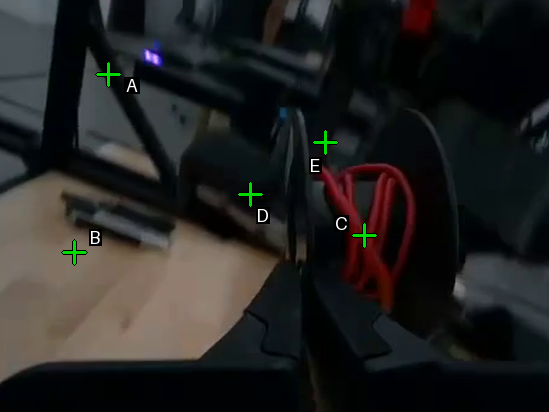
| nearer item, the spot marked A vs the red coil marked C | red coil marked C |
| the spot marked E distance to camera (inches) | 21 |
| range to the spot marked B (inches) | 18 |
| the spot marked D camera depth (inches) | 7 |
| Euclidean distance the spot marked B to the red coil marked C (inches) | 17 |
